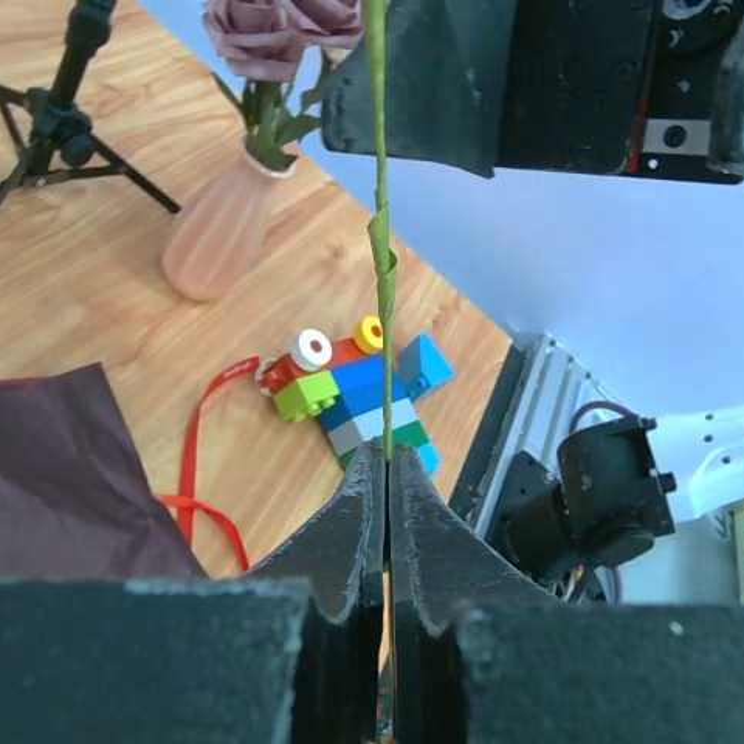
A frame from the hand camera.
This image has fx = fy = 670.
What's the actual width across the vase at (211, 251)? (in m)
I'd say 0.057 metres.
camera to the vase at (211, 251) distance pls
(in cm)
I'd estimate 45.5 centimetres.
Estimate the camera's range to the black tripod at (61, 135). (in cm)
Roughly 42.2 centimetres from the viewpoint.
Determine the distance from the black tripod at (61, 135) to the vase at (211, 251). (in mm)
Just about 115 millimetres.
